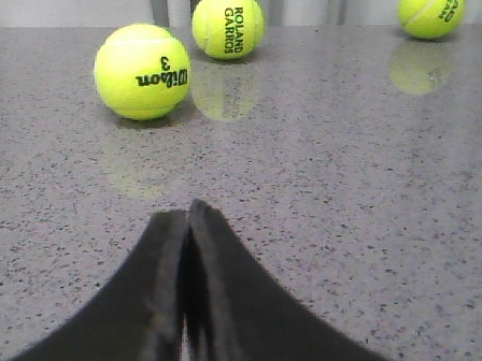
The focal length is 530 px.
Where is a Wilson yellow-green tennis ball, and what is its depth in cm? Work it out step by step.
Location: (143, 72)
Opposite edges: (94, 71), (190, 71)
Size in the image = 190 − 94 = 96 px
True size ≈ 6.7 cm
Distance = focal length × true size ÷ size in the image = 530 × 6.7 ÷ 96 = 37.0 cm
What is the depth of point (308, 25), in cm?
64.3
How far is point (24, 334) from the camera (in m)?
0.20
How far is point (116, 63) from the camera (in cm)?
35.0
